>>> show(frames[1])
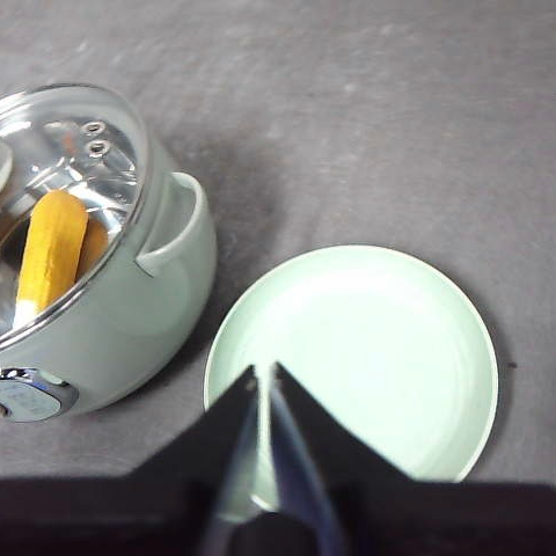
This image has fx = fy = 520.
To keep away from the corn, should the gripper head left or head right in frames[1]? right
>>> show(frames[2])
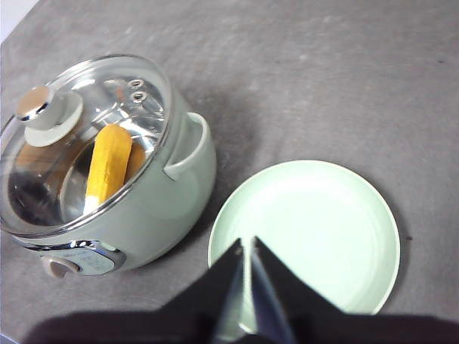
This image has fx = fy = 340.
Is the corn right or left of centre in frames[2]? left
